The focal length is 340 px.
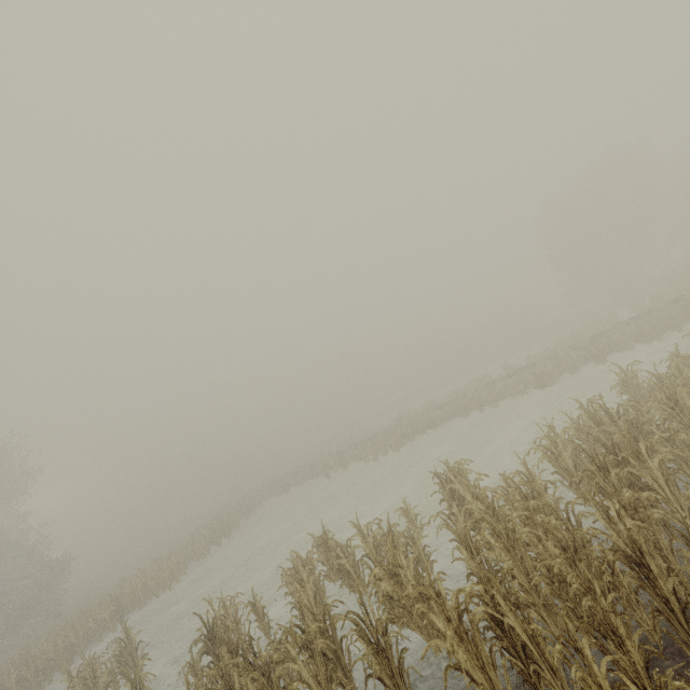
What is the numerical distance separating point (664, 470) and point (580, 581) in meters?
2.94

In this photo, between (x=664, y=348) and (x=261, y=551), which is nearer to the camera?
(x=664, y=348)

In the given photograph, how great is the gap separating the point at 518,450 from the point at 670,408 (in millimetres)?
7819

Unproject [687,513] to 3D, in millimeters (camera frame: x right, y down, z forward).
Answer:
(5465, 2694, 5508)

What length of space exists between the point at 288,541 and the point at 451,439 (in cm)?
1161

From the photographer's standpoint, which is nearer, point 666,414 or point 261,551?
point 666,414

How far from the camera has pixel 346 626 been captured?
8508mm

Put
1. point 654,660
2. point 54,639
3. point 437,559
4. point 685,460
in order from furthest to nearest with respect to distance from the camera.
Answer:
point 54,639, point 437,559, point 685,460, point 654,660

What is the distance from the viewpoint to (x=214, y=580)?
751 inches

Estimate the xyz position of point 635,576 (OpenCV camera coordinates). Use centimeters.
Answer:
(323, 257, 383)

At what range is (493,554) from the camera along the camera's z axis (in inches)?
218

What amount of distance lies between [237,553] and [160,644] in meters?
8.60

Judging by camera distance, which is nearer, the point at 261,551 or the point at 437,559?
the point at 437,559

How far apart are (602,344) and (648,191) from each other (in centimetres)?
2932

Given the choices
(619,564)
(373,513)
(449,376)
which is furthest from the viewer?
(449,376)

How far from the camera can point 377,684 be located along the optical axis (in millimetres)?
6281

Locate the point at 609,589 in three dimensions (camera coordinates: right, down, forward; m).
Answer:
(3.45, 3.18, 4.49)

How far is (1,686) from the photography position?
16.0 m
